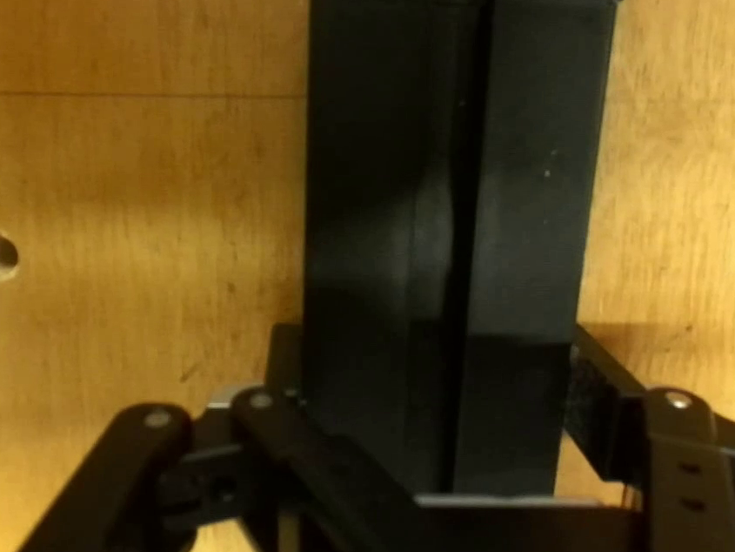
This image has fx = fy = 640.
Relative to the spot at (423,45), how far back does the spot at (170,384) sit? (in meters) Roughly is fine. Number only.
0.03

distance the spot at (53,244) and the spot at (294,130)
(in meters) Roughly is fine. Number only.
0.07

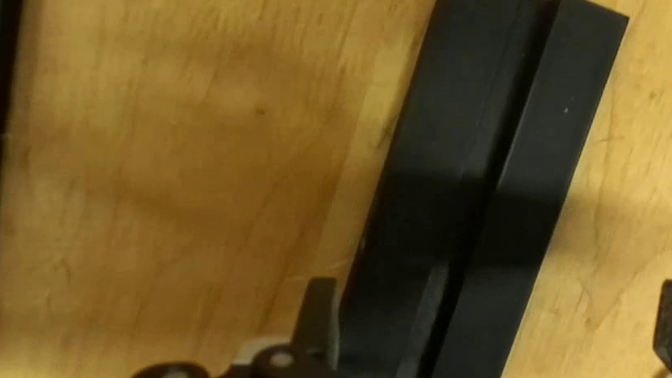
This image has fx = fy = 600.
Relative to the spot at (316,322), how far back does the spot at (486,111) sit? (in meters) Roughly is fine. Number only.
0.08

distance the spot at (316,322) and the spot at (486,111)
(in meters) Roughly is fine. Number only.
0.11

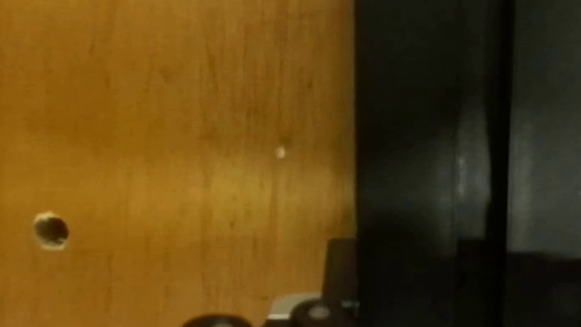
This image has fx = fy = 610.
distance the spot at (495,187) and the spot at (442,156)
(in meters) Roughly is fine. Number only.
0.02

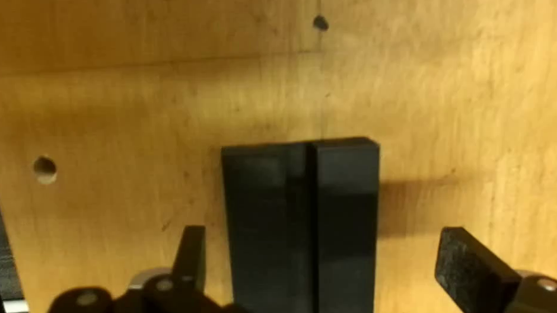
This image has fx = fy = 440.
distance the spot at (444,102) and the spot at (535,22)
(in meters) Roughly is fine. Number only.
0.05

